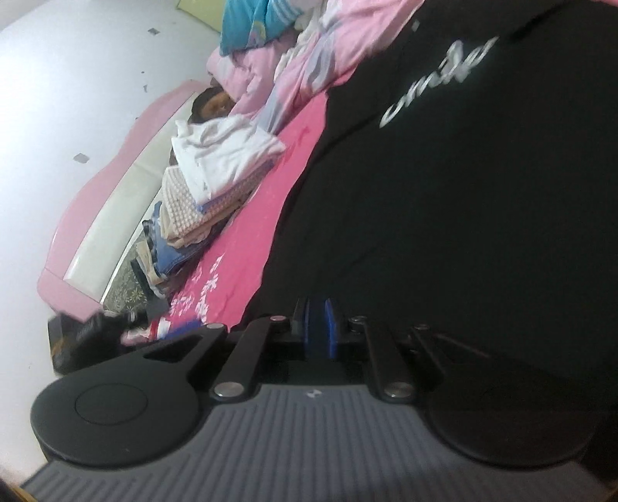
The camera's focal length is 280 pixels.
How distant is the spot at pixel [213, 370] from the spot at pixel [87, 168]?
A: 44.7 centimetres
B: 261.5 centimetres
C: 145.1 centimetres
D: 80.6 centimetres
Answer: C
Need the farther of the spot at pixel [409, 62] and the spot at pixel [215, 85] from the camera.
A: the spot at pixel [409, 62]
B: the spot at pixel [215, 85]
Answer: B
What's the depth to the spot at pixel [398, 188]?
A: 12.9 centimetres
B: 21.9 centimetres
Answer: B
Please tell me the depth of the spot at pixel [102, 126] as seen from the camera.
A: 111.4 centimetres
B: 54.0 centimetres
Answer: A
